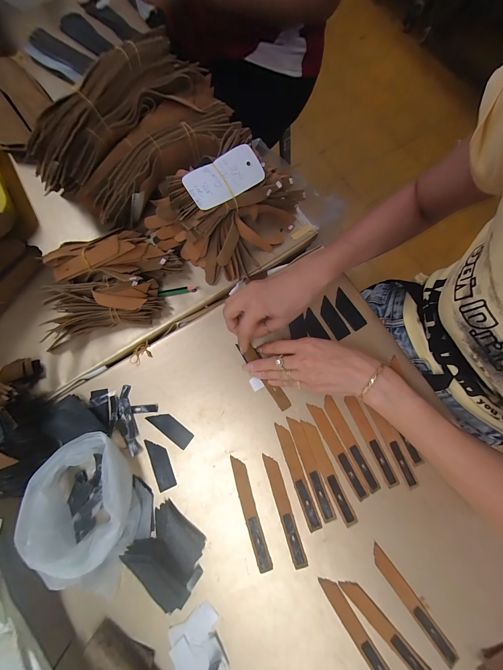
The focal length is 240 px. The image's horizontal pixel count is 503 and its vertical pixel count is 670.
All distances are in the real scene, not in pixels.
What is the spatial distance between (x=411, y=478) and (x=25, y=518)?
0.431 metres

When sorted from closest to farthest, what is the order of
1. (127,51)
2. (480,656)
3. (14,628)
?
1. (14,628)
2. (480,656)
3. (127,51)

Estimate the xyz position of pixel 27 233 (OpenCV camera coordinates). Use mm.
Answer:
(-350, -160, 381)

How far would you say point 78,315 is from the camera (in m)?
0.321

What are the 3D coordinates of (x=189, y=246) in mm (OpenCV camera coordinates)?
(-91, -131, 359)

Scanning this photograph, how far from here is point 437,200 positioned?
296 millimetres

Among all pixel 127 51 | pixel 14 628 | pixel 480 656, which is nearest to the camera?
pixel 14 628

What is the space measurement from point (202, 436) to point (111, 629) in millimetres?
220

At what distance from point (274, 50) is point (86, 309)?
2.424 ft

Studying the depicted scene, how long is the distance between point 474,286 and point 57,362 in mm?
491

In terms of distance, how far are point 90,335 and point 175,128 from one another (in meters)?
0.326

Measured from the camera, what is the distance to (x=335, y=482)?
1.005ft

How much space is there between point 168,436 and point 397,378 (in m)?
0.289

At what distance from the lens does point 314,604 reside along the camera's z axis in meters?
0.283

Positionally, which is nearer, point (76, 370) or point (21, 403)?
point (21, 403)

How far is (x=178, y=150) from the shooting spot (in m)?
0.365

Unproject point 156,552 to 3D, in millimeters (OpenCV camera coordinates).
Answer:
(-111, 254, 282)

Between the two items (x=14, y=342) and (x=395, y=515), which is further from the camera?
(x=14, y=342)

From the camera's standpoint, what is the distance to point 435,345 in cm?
34.0

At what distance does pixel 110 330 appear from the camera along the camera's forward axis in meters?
0.349

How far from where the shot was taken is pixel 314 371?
0.283m

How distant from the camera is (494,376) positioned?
224 millimetres

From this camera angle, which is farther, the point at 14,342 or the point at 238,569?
the point at 14,342
